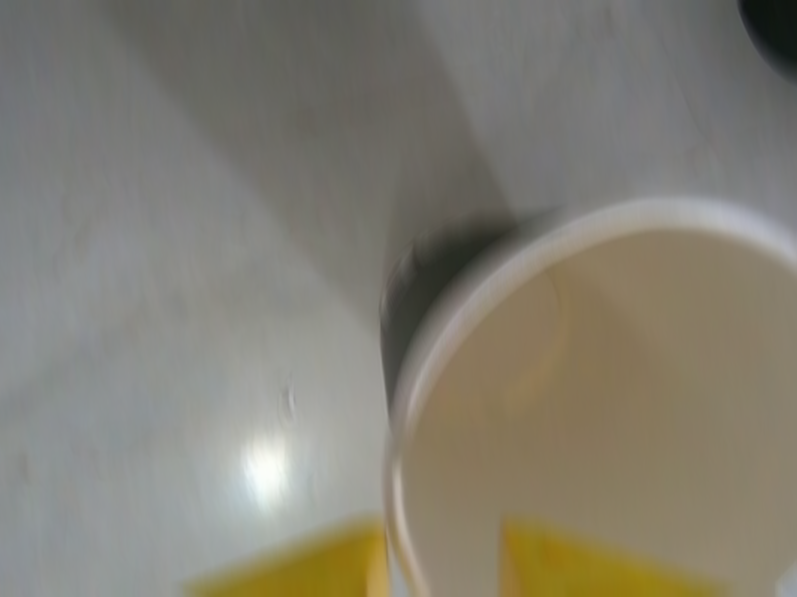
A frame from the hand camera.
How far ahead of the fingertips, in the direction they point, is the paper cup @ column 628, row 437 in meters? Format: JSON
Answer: {"result_m": 0.059}
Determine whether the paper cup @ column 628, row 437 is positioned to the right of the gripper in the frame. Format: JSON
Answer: {"result": true}
